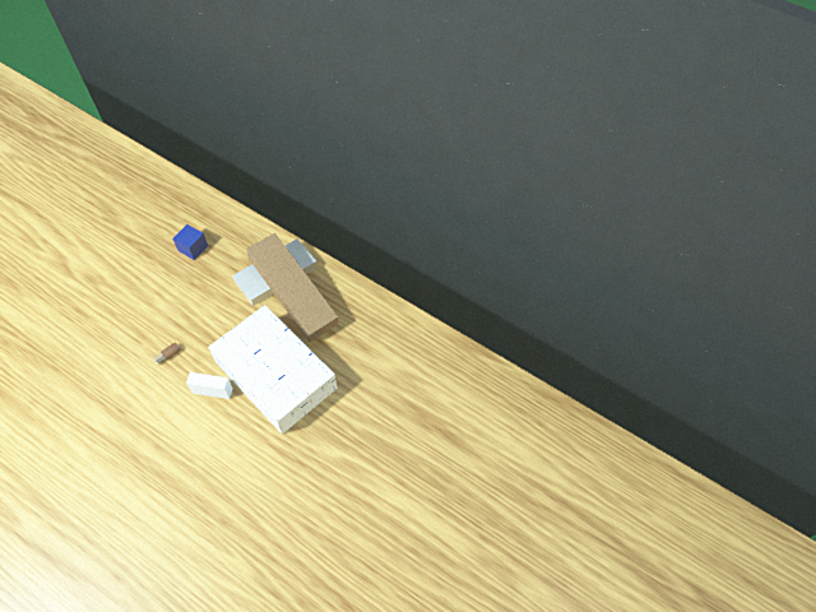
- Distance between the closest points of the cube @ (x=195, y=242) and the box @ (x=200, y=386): 23.5cm
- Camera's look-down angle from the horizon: 59°
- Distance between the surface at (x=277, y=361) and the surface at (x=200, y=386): 12.2cm
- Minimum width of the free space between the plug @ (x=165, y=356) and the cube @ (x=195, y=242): 16.4cm
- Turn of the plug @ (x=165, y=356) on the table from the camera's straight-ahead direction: 46°
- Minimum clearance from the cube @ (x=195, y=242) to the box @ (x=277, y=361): 18.5cm
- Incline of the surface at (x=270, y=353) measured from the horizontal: 0°
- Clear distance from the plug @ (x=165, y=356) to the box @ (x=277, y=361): 6.0cm
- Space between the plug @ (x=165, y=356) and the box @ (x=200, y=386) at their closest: 6.1cm
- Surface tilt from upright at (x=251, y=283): 90°
